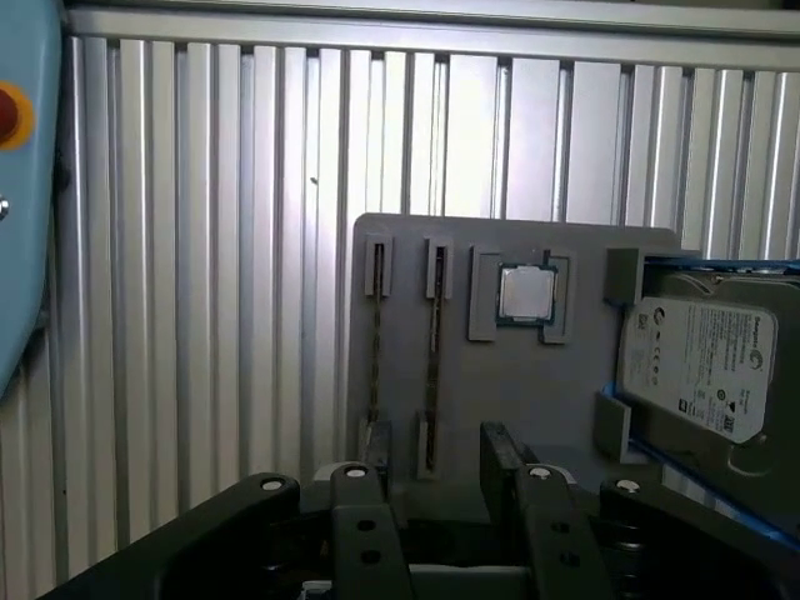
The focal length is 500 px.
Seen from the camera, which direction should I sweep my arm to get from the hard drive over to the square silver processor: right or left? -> Left.
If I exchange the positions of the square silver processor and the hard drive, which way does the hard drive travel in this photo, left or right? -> Left.
